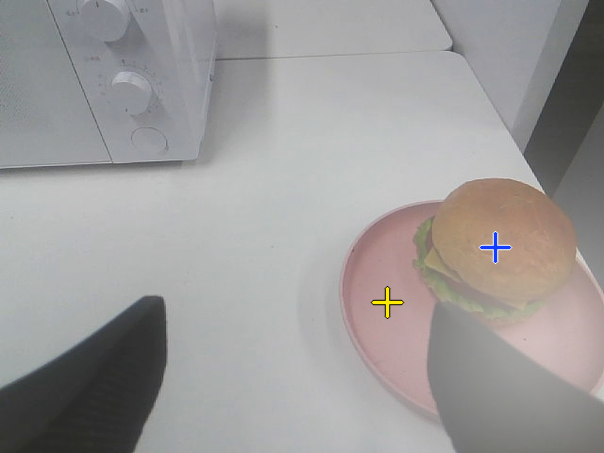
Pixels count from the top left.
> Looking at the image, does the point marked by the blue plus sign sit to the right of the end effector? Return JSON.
{"value": true}
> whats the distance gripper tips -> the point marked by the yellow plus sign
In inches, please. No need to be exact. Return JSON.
{"value_in": 12}
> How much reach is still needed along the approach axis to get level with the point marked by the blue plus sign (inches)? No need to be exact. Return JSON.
{"value_in": 8}
